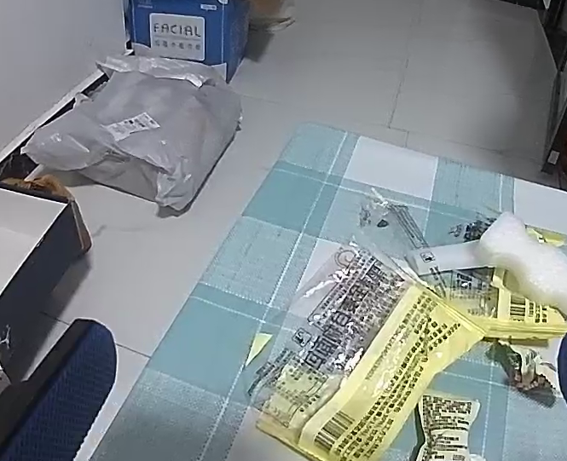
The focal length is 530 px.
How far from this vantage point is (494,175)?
16.81 inches

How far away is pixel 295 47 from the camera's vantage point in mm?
1540

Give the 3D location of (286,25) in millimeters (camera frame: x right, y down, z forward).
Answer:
(4, -675, 1652)

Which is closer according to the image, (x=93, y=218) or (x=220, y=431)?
(x=220, y=431)

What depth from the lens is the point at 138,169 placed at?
0.926 metres

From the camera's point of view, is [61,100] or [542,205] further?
[61,100]

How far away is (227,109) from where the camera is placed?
43.64 inches

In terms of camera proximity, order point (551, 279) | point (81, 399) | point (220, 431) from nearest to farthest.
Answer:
point (81, 399) → point (220, 431) → point (551, 279)

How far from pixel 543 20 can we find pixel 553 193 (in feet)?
6.485

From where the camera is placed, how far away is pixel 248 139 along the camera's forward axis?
117.2cm

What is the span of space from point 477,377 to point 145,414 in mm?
191

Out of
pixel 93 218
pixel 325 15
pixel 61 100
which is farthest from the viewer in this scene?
pixel 325 15

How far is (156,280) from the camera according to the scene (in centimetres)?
85.9

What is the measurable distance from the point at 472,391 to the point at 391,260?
0.356 feet

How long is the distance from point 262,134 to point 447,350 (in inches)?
38.48

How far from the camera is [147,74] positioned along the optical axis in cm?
110.8

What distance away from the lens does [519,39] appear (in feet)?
5.817

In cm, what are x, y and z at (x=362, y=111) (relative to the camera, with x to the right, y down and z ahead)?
(19.8, -30.0, 129.1)

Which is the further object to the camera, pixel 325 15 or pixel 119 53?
pixel 325 15

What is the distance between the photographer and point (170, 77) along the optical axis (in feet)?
3.669

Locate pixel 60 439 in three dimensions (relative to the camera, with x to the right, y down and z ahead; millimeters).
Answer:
(-40, 38, 83)

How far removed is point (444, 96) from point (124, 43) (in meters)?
0.881

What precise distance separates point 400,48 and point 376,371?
1509 millimetres
